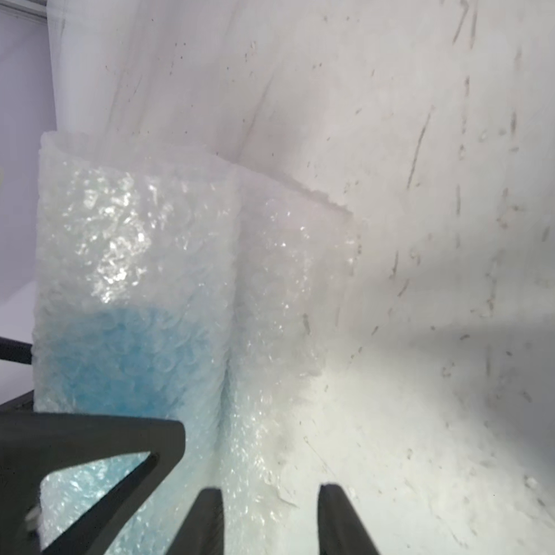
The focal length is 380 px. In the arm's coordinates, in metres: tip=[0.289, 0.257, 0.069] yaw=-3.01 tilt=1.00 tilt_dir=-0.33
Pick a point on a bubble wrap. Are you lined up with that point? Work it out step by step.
Bubble wrap: at (189, 305)
Going straight down, the gripper lands at: (400, 447)
Error right in the image ≈ -0.061 m
Error up in the image ≈ 0.041 m
Image right, in the arm's axes = (cos(yaw), sin(yaw)) = (cos(-3.01), sin(-3.01)) = (-0.991, -0.131)
Image up, in the arm's axes = (-sin(yaw), cos(yaw)) = (0.131, -0.991)
Move = error right · image right + error up · image up = -0.061 · (-0.991, -0.131) + 0.041 · (0.131, -0.991) = (0.066, -0.033) m
New position = tip + move = (0.289, 0.257) + (0.066, -0.033) = (0.355, 0.224) m
Length of the move = √(0.066² + (-0.033)²) = 0.074 m
Lined up (within 0.02 m)? 0.074 ≥ 0.02, so no
